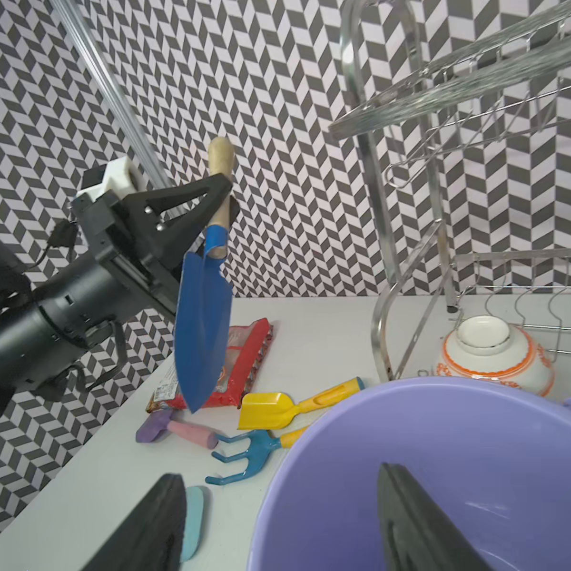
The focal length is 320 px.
the bowl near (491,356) left/right of gripper = Right
the bowl along-axis distance ahead of gripper = 192 mm
